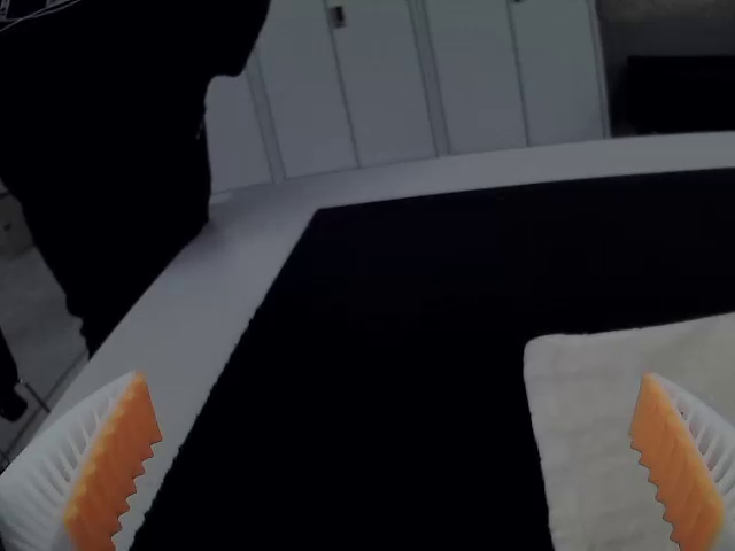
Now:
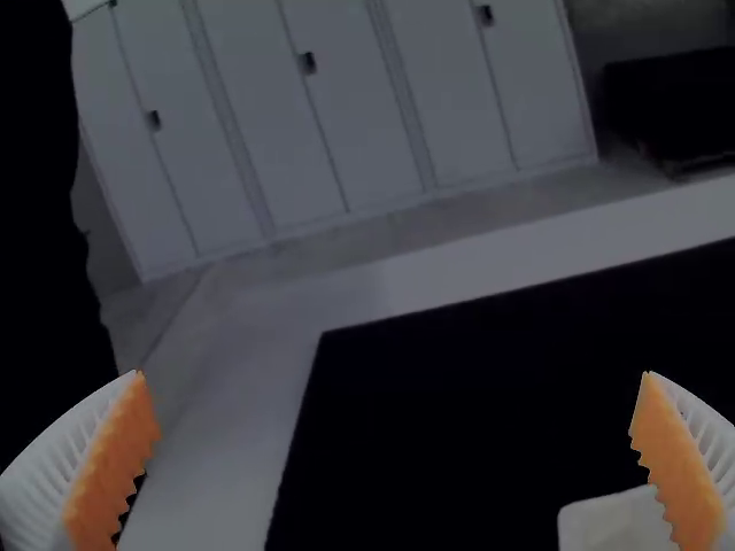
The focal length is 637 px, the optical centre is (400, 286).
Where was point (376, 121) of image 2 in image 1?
[397, 81]
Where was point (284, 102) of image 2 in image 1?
[309, 54]
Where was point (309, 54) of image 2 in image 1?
[339, 8]
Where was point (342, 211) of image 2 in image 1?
[354, 166]
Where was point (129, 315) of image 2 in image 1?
hidden
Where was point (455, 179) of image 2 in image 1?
[468, 147]
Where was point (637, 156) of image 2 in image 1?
hidden
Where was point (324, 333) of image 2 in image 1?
[319, 210]
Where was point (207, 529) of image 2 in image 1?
[172, 357]
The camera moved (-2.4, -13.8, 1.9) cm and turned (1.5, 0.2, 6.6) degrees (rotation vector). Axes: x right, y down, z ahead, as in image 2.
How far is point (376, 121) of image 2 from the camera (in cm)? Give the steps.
Match in image 1: (397, 81)
Lens distortion: too large to triangulate
Depth by eye ≈ 350.3 cm
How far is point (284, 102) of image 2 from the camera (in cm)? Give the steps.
Match in image 1: (309, 54)
Lens distortion: too large to triangulate
Depth by eye ≈ 345.8 cm
